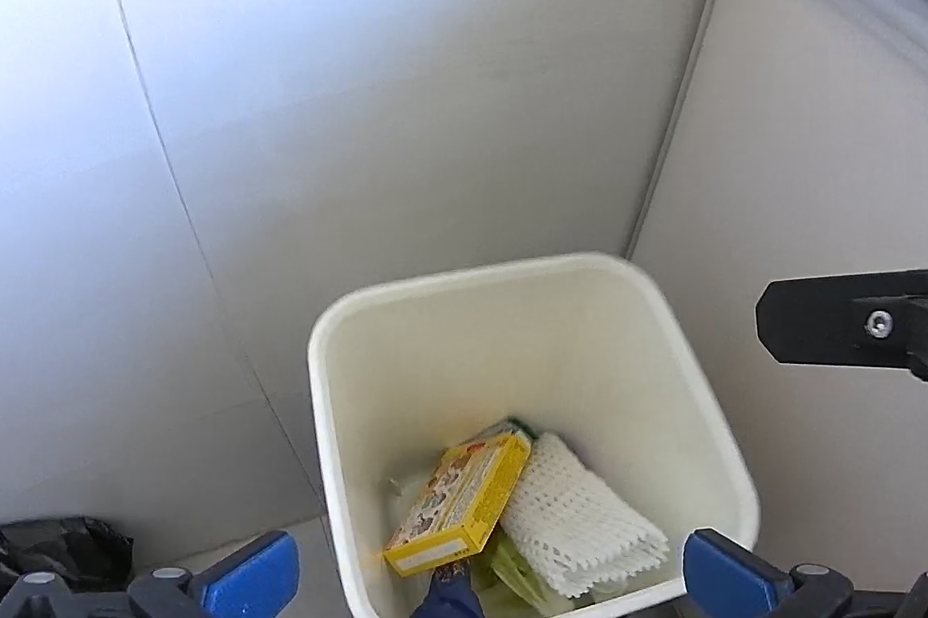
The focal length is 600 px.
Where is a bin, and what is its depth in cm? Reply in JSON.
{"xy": [336, 414], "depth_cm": 35.1}
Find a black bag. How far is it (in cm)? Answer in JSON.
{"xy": [27, 558], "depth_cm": 44.3}
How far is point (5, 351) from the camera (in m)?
0.306
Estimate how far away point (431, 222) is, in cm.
39.9
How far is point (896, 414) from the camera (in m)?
0.278
